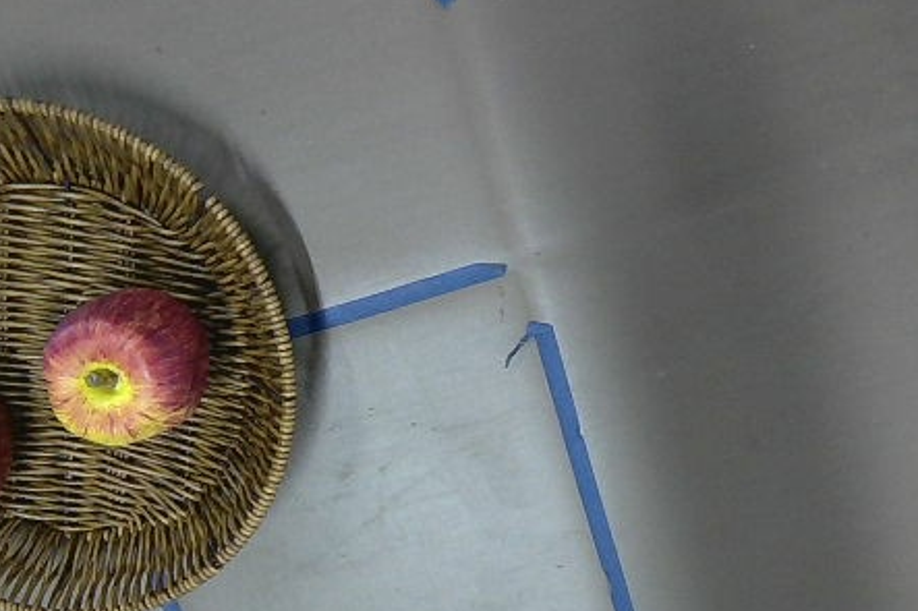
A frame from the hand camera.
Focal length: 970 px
Q: Placing a thin print of this photo face down on a lightbox and looking down through the paper, which side would the streaked apple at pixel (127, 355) appear on: right or left?
A: Right.
Q: If the streaked apple were dragged vertically to the bottom of the photo, would the bottom-right quarter contain it?
A: No.
